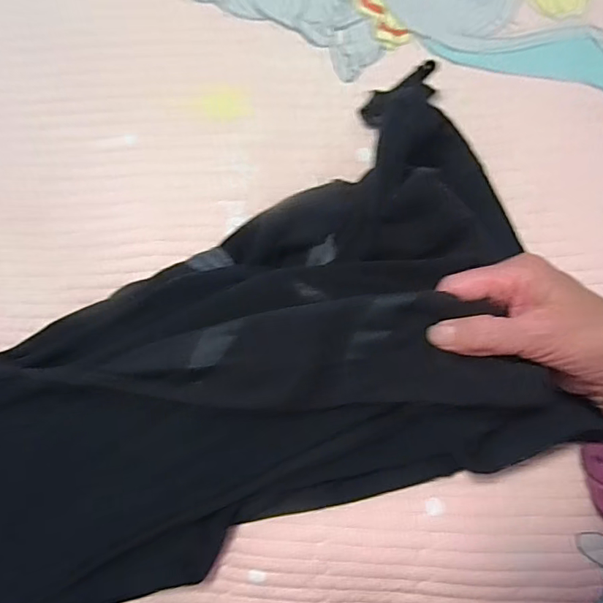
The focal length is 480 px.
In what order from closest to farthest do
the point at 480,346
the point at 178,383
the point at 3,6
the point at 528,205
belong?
the point at 480,346, the point at 178,383, the point at 528,205, the point at 3,6

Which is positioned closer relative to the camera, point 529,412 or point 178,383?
point 529,412

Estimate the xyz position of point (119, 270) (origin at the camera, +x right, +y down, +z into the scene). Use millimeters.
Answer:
(-133, -21, 361)

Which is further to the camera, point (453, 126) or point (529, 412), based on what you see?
point (453, 126)

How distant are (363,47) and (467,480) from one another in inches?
12.62

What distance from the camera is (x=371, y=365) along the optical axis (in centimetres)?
28.9

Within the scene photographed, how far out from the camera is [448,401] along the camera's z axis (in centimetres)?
27.5

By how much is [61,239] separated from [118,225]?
1.84 inches

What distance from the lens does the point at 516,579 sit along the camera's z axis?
10.66 inches

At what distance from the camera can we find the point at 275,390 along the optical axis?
290mm

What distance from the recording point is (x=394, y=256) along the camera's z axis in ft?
1.068

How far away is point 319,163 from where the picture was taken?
36.5cm

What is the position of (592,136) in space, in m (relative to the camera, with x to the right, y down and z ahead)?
(0.202, -0.112, 0.353)

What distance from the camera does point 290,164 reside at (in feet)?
1.202

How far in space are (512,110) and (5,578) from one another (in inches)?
18.70

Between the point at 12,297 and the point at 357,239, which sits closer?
the point at 357,239

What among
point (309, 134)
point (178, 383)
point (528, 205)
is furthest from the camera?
point (309, 134)

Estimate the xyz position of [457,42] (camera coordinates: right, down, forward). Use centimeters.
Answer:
(11.5, -18.6, 38.2)

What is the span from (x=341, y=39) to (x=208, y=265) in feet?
0.677

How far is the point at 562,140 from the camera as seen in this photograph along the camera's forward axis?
35.3cm

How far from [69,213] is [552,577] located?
41.5 centimetres

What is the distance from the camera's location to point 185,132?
38.1cm
